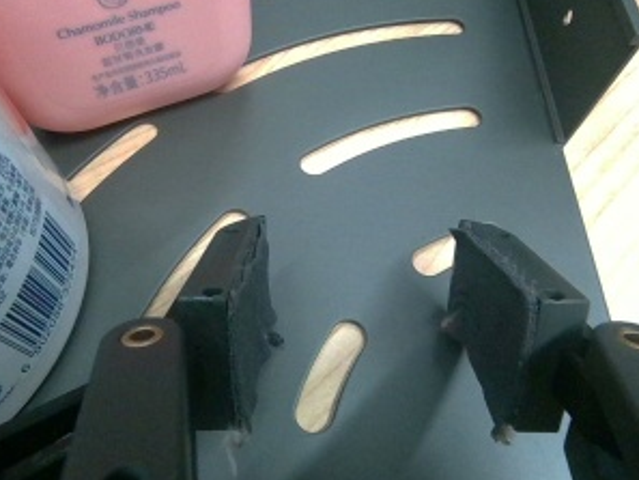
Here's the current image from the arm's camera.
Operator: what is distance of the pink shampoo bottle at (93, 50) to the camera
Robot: 10.4 centimeters.
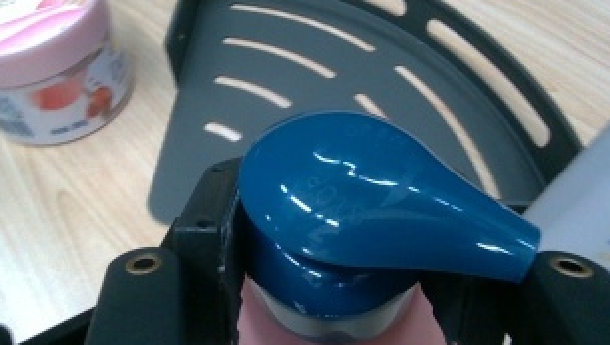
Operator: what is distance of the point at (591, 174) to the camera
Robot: 14.7 centimeters.
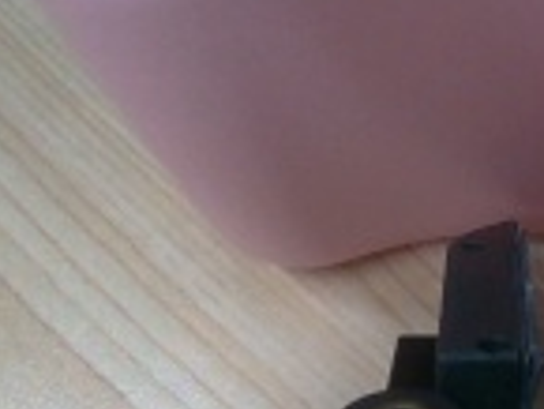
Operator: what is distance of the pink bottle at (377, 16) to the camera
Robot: 8.0 centimeters.
